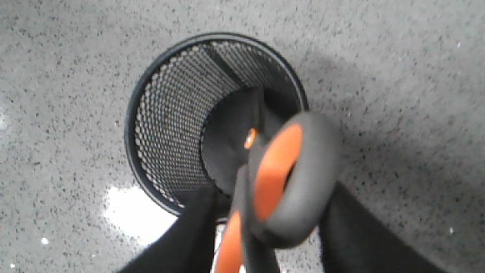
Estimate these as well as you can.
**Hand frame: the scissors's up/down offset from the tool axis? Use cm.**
That's 1.8 cm up, gripper frame.

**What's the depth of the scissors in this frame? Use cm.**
Estimated at 10.1 cm.

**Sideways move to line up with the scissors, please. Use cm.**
0.4 cm to the right to line up with the scissors.

